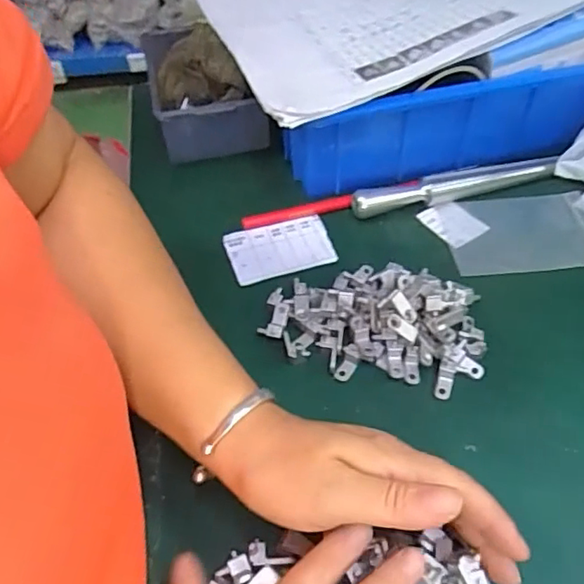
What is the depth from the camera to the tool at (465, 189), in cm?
45.4
